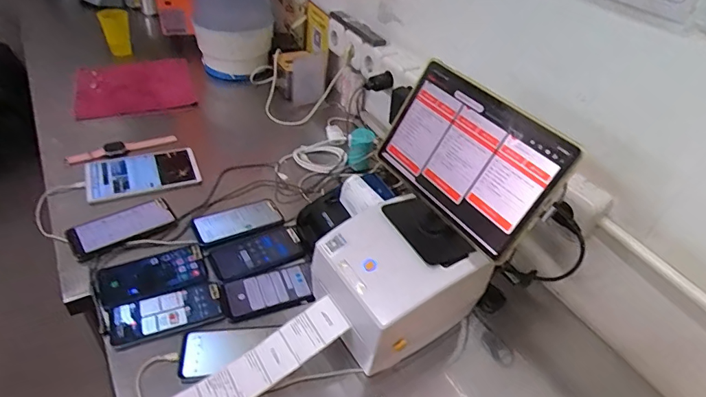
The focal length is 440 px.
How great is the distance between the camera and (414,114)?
2.098 feet

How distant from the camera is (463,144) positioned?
23.05 inches

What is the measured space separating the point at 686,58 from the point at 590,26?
0.428 feet

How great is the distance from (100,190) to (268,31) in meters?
0.705

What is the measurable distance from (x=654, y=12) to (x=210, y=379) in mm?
746

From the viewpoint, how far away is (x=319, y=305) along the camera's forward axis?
2.099 feet

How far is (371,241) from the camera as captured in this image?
24.96 inches

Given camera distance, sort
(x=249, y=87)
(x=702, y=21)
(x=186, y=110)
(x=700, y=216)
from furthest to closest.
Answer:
(x=249, y=87), (x=186, y=110), (x=700, y=216), (x=702, y=21)

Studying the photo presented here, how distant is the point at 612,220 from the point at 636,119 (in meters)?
0.160

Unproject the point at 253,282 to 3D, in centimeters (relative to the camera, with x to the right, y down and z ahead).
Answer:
(-16.8, 14.1, 73.8)

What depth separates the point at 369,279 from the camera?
60.0cm

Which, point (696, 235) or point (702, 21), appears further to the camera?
point (696, 235)

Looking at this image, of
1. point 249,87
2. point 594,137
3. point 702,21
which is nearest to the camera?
point 702,21

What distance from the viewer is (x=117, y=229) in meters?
0.786

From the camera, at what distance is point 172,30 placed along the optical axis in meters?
1.417

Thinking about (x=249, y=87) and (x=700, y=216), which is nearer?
(x=700, y=216)

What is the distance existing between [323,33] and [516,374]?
0.979 meters

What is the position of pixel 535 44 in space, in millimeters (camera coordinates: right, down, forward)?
(295, -249, 710)

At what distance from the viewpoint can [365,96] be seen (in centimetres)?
115.3

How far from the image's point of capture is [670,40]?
1.774ft

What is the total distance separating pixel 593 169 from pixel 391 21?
0.575 m

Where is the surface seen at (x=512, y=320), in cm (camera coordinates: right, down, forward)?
(31.8, 24.3, 87.5)

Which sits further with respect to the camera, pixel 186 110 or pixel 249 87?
pixel 249 87
